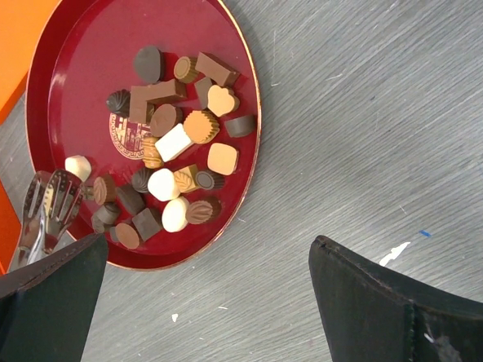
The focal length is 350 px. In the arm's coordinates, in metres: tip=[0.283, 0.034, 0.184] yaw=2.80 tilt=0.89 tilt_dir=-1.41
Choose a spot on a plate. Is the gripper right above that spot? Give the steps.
Plate: pixel (58, 81)
Going straight down, the gripper lands at: (311, 199)
Error right in the image ≈ -0.301 m
Error up in the image ≈ 0.124 m
Image right, in the arm's axes = (cos(yaw), sin(yaw)) = (cos(2.80), sin(2.80)) = (-0.942, 0.335)
Image up, in the arm's axes = (-sin(yaw), cos(yaw)) = (-0.335, -0.942)
Move = error right × image right + error up × image up = -0.301 × (-0.942, 0.335) + 0.124 × (-0.335, -0.942) = (0.242, -0.218) m
Goal = tip + move = (0.283, 0.034) + (0.242, -0.218) = (0.525, -0.184) m
Length of the move = √(0.242² + (-0.218)²) = 0.326 m
Lined up (within 0.02 m)? 0.326 ≥ 0.02, so no
